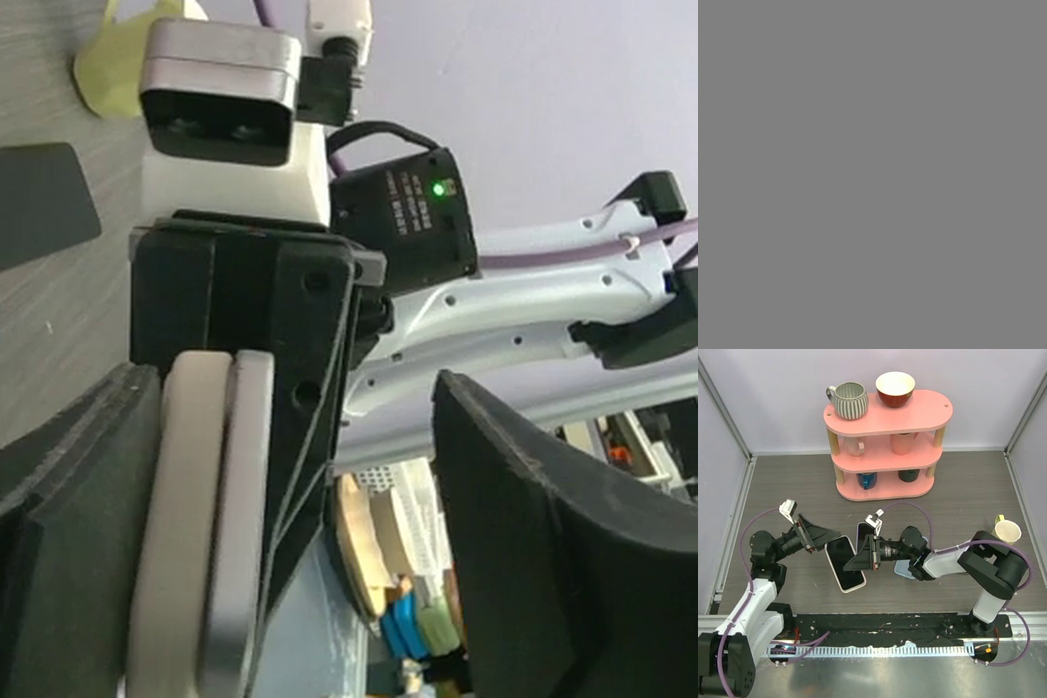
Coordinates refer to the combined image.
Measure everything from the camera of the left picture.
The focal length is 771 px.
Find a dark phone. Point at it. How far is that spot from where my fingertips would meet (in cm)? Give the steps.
Where the fingertips would meet: pixel (295, 378), depth ~ 14.9 cm
Dark phone: pixel (28, 202), depth ~ 51.1 cm
Ahead = object depth - fingertip depth = 51.1 - 14.9 = 36.2 cm
Right of the fingertips ~ -18.6 cm
Down from the fingertips ~ -7.3 cm
Total distance = sqrt(ahead**2 + right**2 + down**2) = sqrt(36.2**2 + (-18.6)**2 + (-7.3)**2) = 41.3 cm
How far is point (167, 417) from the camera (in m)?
0.146
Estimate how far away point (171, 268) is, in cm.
21.8
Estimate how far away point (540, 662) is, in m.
0.081
